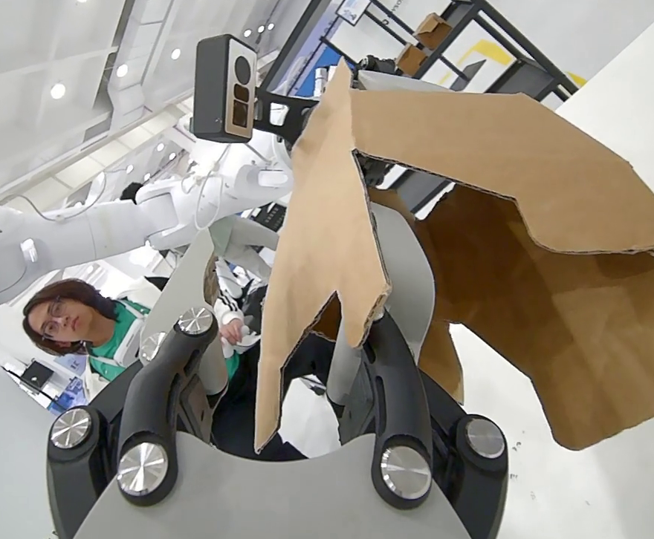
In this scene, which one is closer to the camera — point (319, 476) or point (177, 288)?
point (319, 476)

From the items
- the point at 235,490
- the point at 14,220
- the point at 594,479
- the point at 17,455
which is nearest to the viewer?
the point at 235,490

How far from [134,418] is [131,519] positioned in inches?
0.64

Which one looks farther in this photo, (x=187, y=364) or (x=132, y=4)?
(x=132, y=4)

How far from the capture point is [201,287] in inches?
4.03

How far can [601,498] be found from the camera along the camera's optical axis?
22.6 cm

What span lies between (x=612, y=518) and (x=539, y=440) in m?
0.065

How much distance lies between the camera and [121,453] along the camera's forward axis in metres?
0.063

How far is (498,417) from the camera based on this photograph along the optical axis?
31.6 centimetres

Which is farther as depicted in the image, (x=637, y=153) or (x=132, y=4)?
(x=132, y=4)

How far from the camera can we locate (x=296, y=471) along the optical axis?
65 mm

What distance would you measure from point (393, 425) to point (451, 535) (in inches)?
0.72

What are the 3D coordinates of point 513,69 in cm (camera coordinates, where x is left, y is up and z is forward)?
(-66.2, 71.1, 124.1)

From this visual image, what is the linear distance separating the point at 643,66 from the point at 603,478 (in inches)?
14.43

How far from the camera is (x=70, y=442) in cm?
6.6

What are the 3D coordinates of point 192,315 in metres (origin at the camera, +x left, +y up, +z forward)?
(0.035, -0.012, 0.090)

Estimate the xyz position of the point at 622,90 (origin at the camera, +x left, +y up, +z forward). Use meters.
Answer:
(-0.294, 0.176, 0.346)

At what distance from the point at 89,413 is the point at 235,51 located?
22.3 centimetres

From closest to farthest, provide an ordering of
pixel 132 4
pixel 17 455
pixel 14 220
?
1. pixel 17 455
2. pixel 14 220
3. pixel 132 4

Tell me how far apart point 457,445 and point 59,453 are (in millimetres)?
75

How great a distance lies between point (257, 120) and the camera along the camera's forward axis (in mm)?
273

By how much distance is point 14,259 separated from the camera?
1.432 ft

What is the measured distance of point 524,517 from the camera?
0.847 feet
